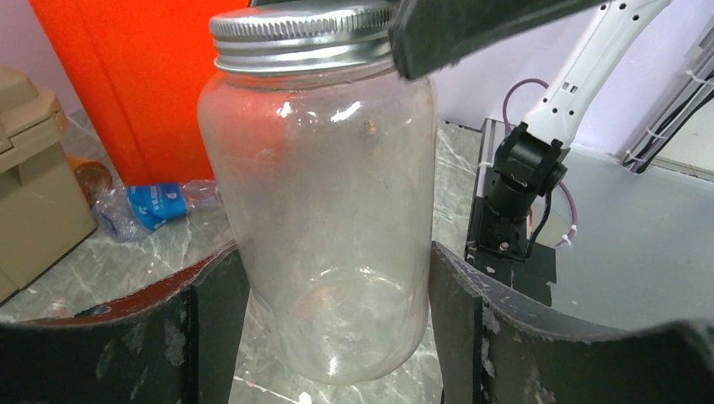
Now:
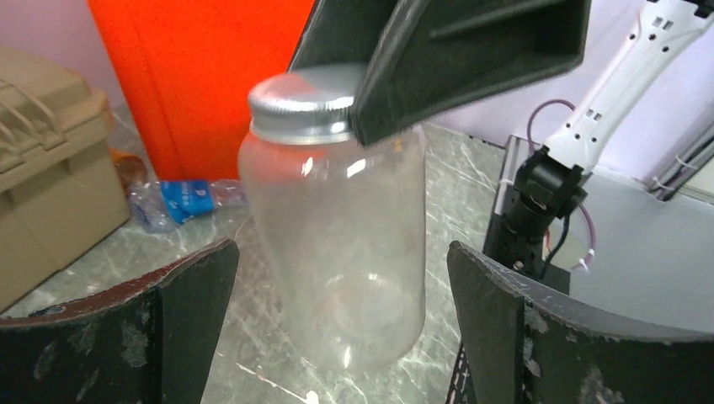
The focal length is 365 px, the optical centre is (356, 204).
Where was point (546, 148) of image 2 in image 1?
[524, 124]
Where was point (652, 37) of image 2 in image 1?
[622, 6]
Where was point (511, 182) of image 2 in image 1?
[490, 164]
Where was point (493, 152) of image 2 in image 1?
[471, 136]
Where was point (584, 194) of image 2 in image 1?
[564, 170]
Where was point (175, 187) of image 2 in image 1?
[143, 191]
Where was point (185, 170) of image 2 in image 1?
[153, 173]
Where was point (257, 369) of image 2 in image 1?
[244, 375]
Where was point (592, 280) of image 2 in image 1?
[576, 254]
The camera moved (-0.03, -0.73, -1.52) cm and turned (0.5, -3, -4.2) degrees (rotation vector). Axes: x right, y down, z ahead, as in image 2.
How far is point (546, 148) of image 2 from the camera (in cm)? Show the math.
Match in image 1: (524, 124)
Lens distortion: small
With the camera's turn undone = (524, 124) rotated by (-0.5, 3, 4.2) degrees = (553, 139)
Shift in y = 139 - 148 = -9 px, too small to triangulate
Estimated depth: about 48.0 cm
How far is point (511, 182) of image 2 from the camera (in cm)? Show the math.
Match in image 1: (490, 164)
Lens distortion: small
With the camera's turn undone = (490, 164) rotated by (-0.5, 3, 4.2) degrees = (515, 177)
Shift in y = 177 - 182 = -5 px, too small to triangulate
Estimated depth: about 66.8 cm
